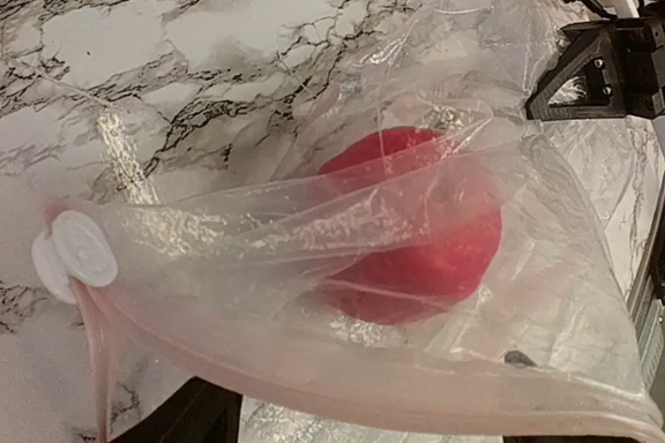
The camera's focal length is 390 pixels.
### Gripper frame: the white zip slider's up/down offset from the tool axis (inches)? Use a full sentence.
The vertical component of the white zip slider's offset from the gripper axis, in the wrist image, is 0.6 inches up.

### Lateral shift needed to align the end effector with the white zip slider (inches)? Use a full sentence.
Seen from the wrist camera, the white zip slider is offset from the fingertips by 4.2 inches left.

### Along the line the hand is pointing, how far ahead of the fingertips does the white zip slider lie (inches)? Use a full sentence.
Depth-wise, along the approach, the white zip slider lies in front of the fingers by 1.1 inches.

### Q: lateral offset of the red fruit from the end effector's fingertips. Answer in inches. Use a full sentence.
The left/right displacement of the red fruit relative to the tool tip is 0.6 inches right.

